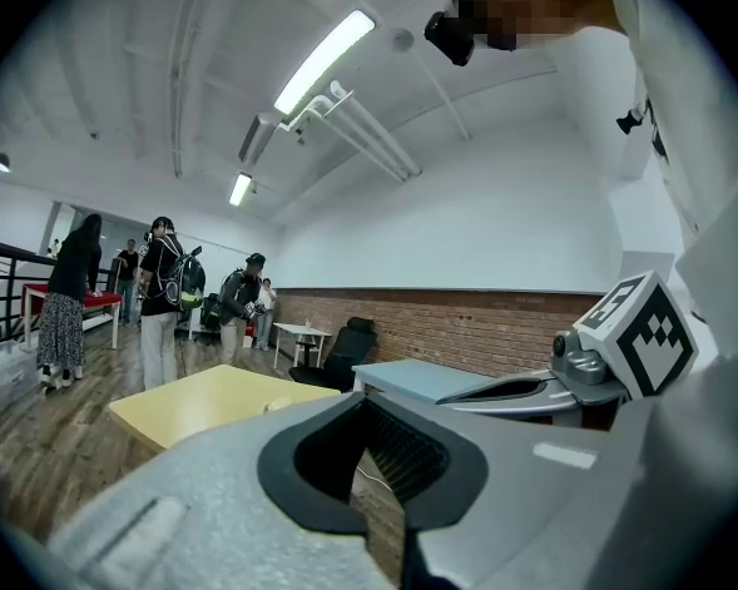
Operator: How far does the camera sit from the spot at <196, 376>?
A: 0.6 m
B: 0.9 m
Robot: A: 0.6 m
Operator: How far does the camera sit from the spot at <412, 259>?
A: 1.9 m
B: 0.9 m
C: 0.4 m
Robot: A: 1.9 m
Operator: How far does the camera sit from the spot at <506, 233>?
A: 2.9 m
B: 2.0 m
C: 1.3 m
Robot: C: 1.3 m
Operator: How far does the camera sit from the spot at <298, 301>?
A: 2.2 m
B: 1.3 m
C: 6.1 m
D: 3.7 m
Robot: D: 3.7 m
Operator: How far does the camera sit from the spot at <340, 170>?
A: 2.7 m
B: 3.9 m
Robot: A: 2.7 m
Operator: How far does the camera sit from the spot at <226, 256>?
A: 6.9 m
B: 3.9 m
Robot: B: 3.9 m
Operator: Depth estimate for the spot at <355, 331>, please.
A: 8.6 m
B: 2.2 m
C: 4.4 m
Robot: B: 2.2 m
